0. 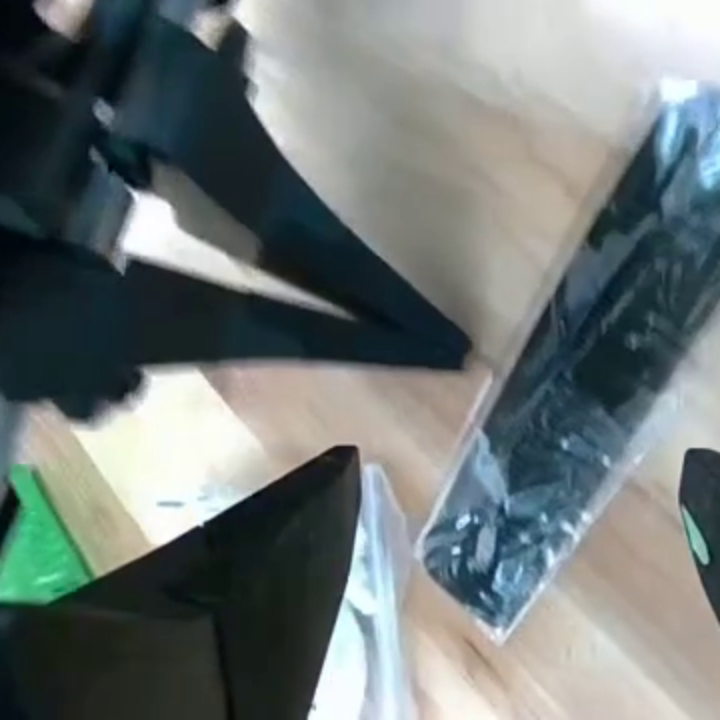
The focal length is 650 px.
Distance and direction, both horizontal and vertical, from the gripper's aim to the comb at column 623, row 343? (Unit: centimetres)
right 2.3 and up 1.3
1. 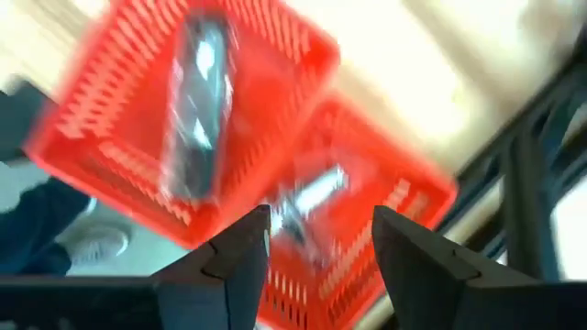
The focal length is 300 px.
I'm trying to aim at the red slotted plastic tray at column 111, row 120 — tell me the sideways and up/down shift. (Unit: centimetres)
left 13.9 and up 1.3
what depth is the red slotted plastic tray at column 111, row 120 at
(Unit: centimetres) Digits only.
20.7
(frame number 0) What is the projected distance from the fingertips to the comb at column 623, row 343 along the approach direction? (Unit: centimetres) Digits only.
3.1
